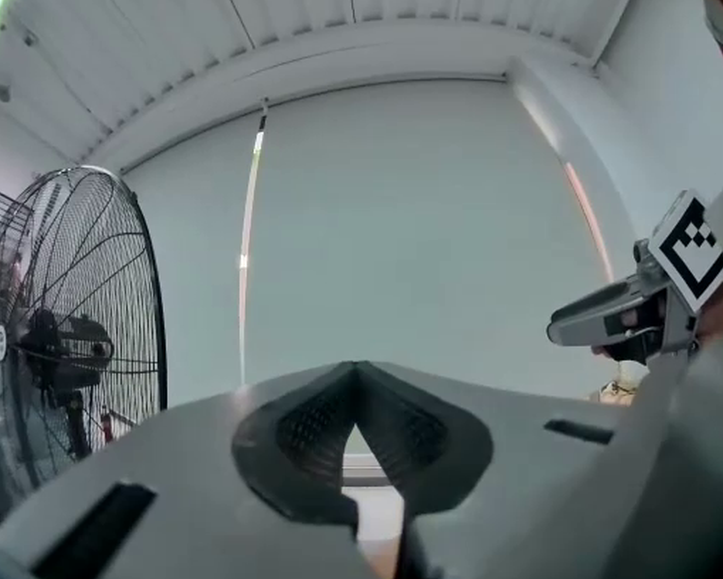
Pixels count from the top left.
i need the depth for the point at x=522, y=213 82.2 centimeters
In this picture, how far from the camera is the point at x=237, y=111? 108.5 centimeters
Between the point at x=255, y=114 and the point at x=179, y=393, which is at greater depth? the point at x=255, y=114
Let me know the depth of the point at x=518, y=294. 77.8 centimeters
